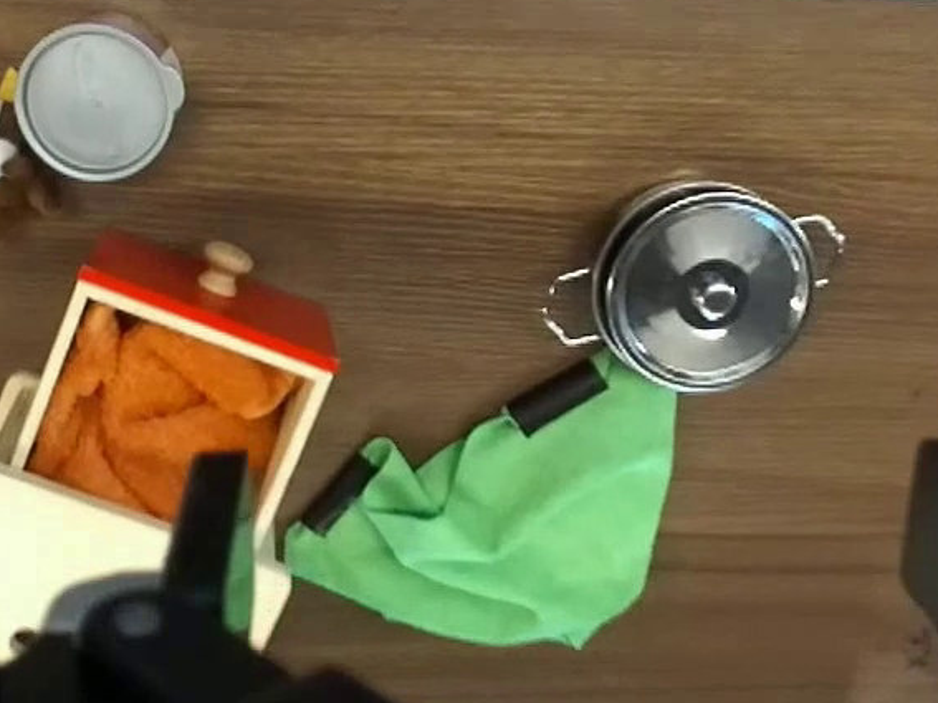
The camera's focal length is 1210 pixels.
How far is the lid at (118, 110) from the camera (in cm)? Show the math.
Real span ≈ 6.5 cm
Edge pixels: (22, 78), (171, 128)
Span in pixels = sqrt((171 - 22)^2 + (128 - 78)^2) = 157 px
Distance = focal length * real span / span in pixels = 1210 * 6.5 / 157 = 50.1 cm
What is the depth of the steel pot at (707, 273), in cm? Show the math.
Real span ≈ 10.4 cm
Edge pixels: (603, 243), (802, 324)
Span in pixels = sqrt((802 - 603)^2 + (324 - 243)^2) = 215 px
Distance = focal length * real span / span in pixels = 1210 * 10.4 / 215 = 58.5 cm
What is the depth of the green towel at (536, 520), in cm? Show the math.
Real span ≈ 18.5 cm
Edge pixels: (341, 593), (671, 470)
Span in pixels = sqrt((671 - 341)^2 + (593 - 470)^2) = 352 px
Distance = focal length * real span / span in pixels = 1210 * 18.5 / 352 = 63.6 cm
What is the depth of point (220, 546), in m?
0.129
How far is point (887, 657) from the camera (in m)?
0.706
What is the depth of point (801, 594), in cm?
68.6
